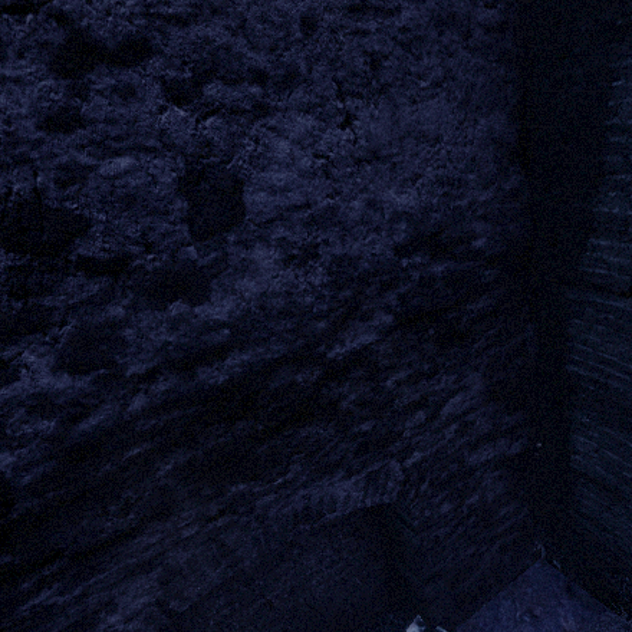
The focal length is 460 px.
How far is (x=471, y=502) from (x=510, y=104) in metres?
2.26

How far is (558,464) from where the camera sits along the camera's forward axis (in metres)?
2.83

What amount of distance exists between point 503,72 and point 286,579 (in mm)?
2961

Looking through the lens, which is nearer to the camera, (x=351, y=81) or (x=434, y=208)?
(x=351, y=81)

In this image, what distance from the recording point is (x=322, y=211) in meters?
1.90

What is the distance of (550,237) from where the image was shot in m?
2.43

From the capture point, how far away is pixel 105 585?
1.79m

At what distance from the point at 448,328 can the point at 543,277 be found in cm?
71

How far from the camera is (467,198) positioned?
2.23 m

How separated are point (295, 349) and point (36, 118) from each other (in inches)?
43.7

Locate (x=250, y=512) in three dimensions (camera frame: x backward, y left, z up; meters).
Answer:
(-2.01, 0.28, -0.87)

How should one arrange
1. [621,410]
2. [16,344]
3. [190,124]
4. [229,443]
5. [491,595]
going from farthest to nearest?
[491,595] > [621,410] > [229,443] > [190,124] > [16,344]

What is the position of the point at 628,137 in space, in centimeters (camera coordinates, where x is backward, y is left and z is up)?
(-190, -135, 77)

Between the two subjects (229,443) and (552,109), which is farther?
(552,109)

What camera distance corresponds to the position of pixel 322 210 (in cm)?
190

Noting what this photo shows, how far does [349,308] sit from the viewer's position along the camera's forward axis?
80.6 inches

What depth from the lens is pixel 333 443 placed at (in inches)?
84.5

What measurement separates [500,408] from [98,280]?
223 centimetres

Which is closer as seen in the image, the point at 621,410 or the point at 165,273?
the point at 165,273

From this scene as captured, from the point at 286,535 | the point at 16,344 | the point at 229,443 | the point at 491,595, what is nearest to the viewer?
the point at 16,344

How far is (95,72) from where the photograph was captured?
1.50 metres

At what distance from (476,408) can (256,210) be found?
1674 mm

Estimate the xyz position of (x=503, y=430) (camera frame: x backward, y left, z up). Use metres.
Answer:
(-2.72, -1.19, -0.72)
